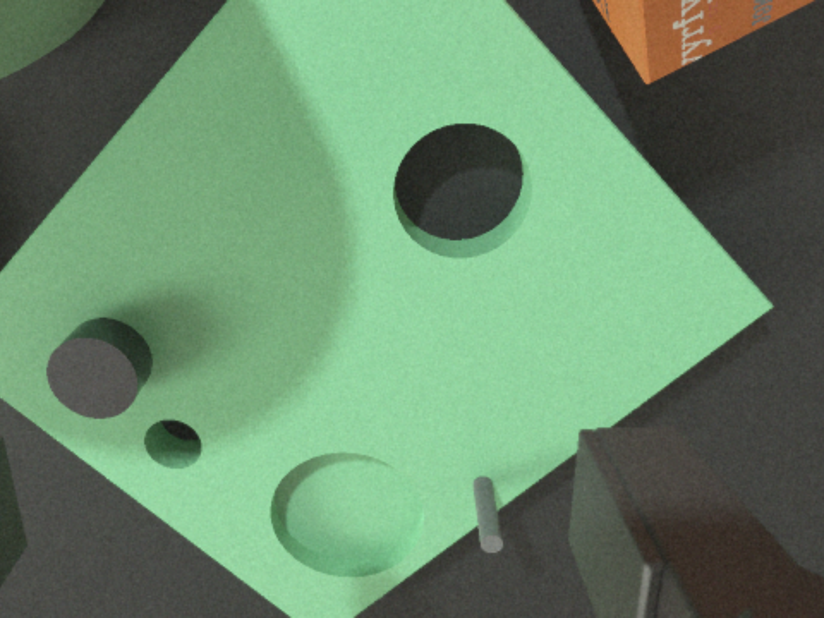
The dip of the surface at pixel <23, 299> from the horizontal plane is 0°.
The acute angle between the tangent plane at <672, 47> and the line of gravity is 47°.
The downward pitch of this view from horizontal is 67°.
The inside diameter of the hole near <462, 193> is 31mm.
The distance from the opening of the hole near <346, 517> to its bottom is 7mm.
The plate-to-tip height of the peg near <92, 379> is 11mm.
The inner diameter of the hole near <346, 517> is 42mm.
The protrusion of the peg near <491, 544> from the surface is 23mm.
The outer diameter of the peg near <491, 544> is 5mm.
